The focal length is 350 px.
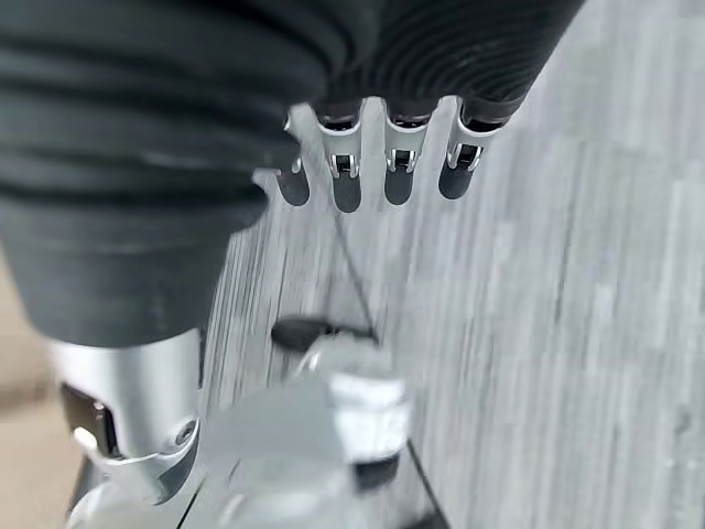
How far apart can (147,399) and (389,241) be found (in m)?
0.57

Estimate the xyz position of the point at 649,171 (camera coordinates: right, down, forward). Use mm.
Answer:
(590, -206, 648)

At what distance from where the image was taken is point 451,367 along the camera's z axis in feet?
1.98

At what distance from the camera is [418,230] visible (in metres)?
0.62

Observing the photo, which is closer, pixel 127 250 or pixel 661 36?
pixel 127 250

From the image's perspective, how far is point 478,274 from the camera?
618 millimetres

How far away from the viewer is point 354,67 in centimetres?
7.1

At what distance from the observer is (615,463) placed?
0.60 meters

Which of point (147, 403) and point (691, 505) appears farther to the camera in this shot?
point (691, 505)

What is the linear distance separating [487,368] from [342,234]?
1.134 ft

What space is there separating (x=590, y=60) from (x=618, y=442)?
70.7cm

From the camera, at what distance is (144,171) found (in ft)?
0.16

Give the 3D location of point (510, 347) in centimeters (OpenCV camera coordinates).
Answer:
(30.8, 11.7, 61.0)

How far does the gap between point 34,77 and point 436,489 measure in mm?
693

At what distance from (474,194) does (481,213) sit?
37 millimetres

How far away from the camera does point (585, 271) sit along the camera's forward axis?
0.63 metres

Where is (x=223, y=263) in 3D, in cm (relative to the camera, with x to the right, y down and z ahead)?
(-2.2, -0.3, 6.8)

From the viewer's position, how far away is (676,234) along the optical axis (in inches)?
25.23

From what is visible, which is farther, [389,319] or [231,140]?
[389,319]

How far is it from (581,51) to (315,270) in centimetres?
65.9

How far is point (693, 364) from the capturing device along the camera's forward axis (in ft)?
2.04
